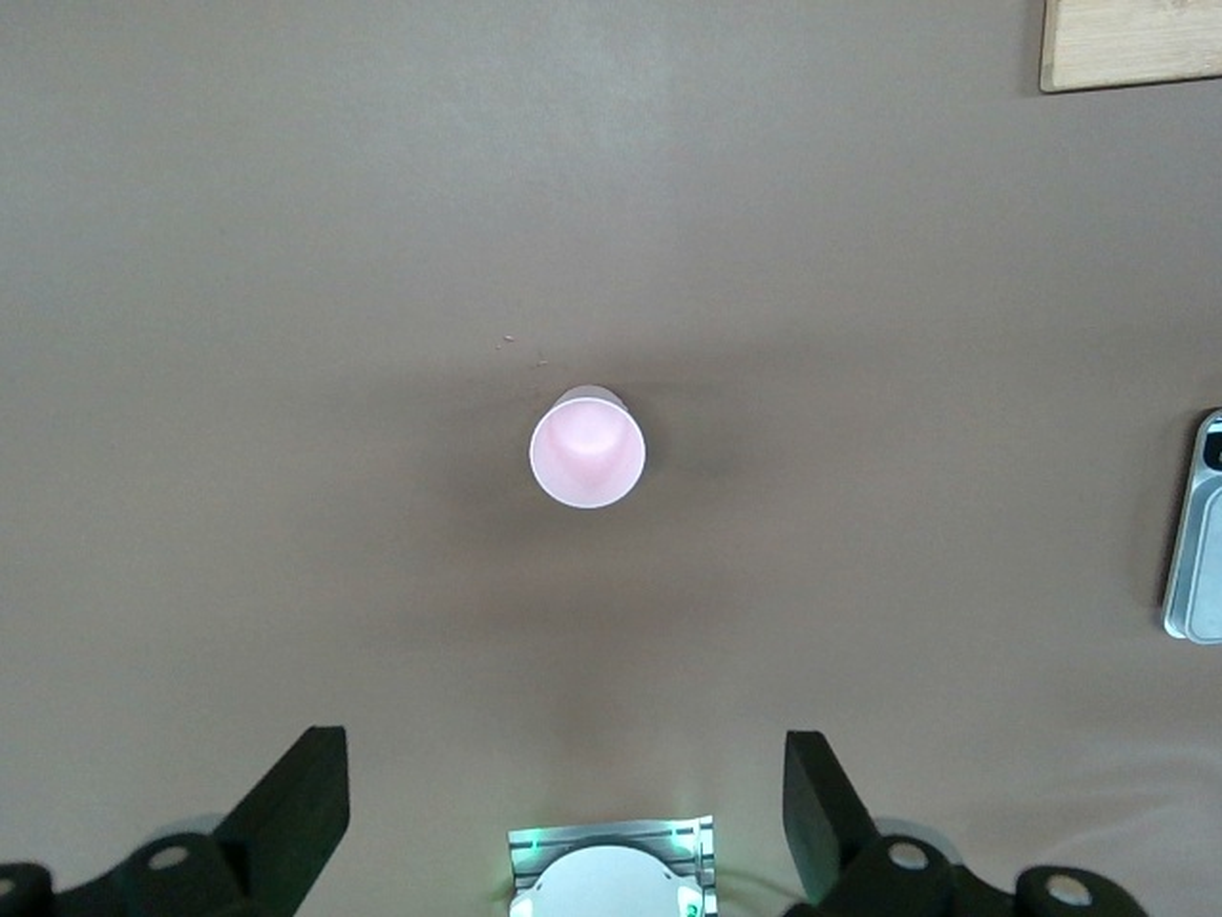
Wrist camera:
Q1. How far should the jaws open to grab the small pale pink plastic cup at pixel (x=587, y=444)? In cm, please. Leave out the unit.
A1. 8.2

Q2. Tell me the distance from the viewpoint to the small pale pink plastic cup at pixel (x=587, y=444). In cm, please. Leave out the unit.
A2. 53.6

